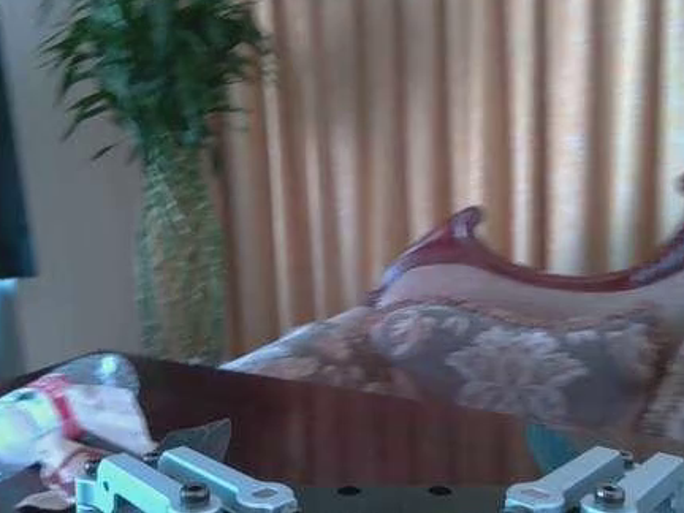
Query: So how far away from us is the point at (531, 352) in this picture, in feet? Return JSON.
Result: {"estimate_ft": 4.7}
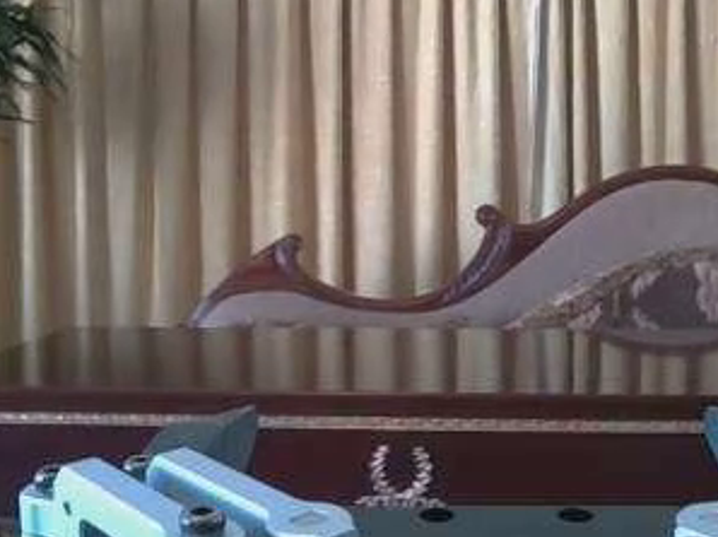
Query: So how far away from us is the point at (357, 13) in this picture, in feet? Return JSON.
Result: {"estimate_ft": 10.4}
